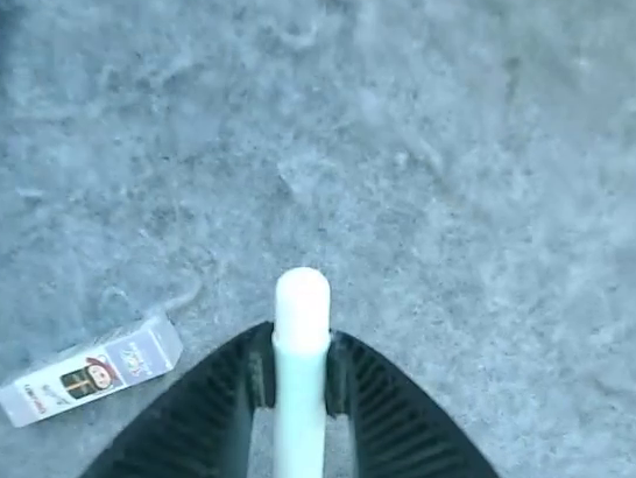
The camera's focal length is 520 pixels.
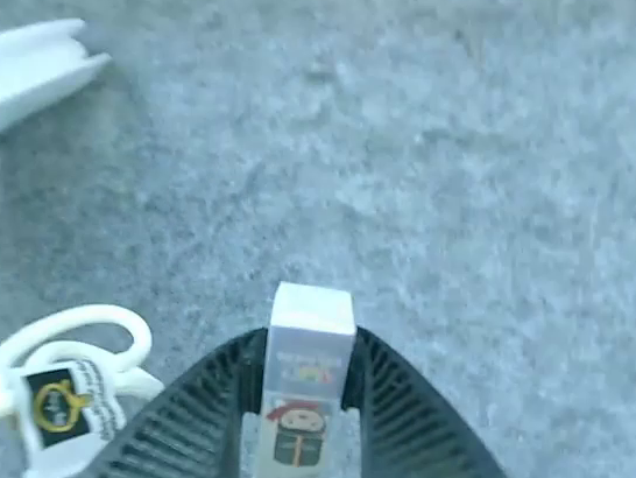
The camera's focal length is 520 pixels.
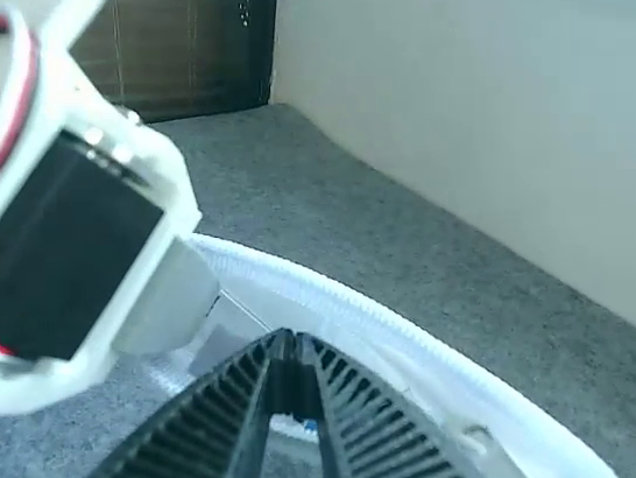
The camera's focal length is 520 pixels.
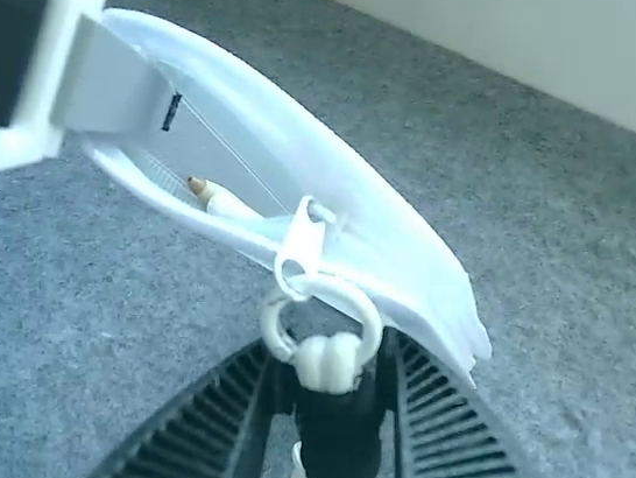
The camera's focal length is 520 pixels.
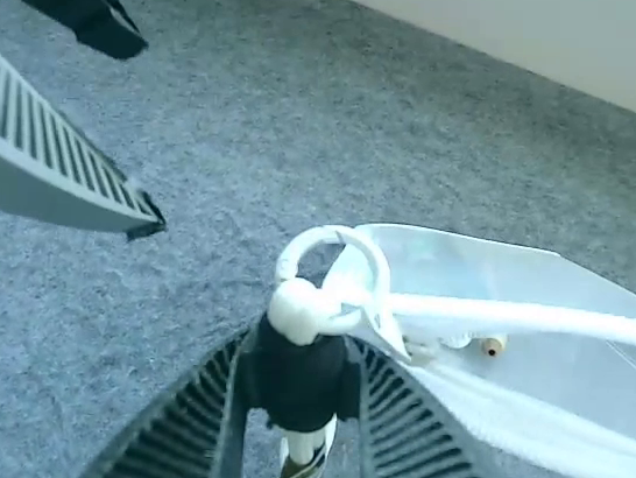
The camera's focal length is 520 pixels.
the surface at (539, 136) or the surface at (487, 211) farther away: surface at (539, 136)
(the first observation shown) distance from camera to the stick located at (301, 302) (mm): 122
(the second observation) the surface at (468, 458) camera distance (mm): 86
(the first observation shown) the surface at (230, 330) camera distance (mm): 181
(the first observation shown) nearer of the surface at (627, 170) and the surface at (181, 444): surface at (181, 444)
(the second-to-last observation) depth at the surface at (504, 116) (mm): 434
